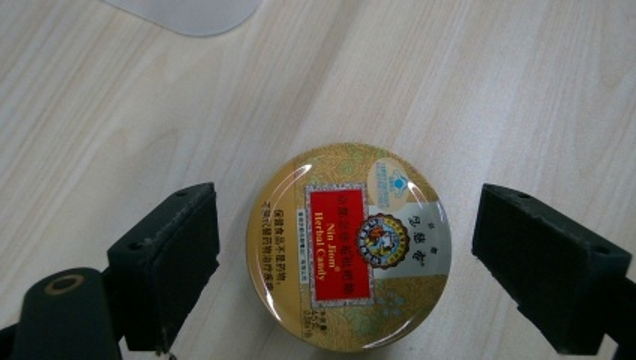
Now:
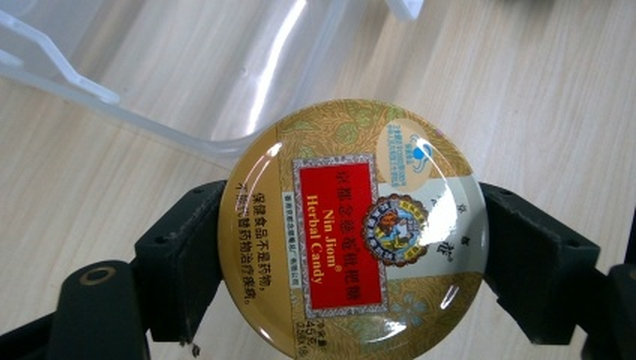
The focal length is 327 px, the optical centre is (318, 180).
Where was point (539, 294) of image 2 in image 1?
on the gripper
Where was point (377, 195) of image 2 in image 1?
moved
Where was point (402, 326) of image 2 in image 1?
moved
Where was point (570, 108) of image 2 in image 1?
out of view
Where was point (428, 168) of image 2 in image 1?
moved
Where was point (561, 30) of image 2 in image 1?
out of view
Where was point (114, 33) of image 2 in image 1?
out of view
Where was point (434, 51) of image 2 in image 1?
out of view
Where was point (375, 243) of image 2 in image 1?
moved
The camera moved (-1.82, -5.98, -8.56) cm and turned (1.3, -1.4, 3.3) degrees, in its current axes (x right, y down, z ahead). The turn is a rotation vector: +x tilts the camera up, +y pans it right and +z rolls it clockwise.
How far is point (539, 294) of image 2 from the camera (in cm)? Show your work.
Match in image 1: it moves with the camera, so can't triangulate
Depth by eye ≈ 6.9 cm
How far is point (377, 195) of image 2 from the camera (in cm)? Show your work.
Match in image 1: it moved, so can't triangulate
Depth by eye ≈ 7.9 cm
